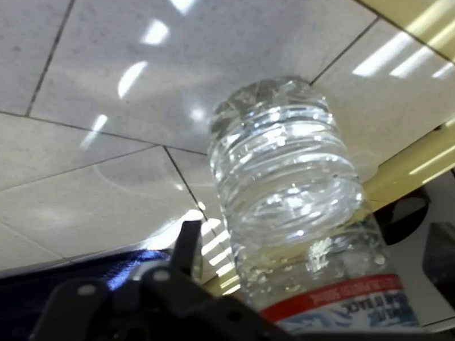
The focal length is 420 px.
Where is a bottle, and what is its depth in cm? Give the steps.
Location: (269, 150)
Edge pixels: (231, 247), (363, 193)
Size in pixels = sqrt((363 - 231)^2 + (247 - 193)^2) = 143 px
Physical size ≈ 5.9 cm
Depth = focal length * physical size / size in pixels = 420 * 5.9 / 143 = 17.3 cm
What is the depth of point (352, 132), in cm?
24.2
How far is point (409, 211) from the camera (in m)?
1.438
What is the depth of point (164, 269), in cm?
11.8
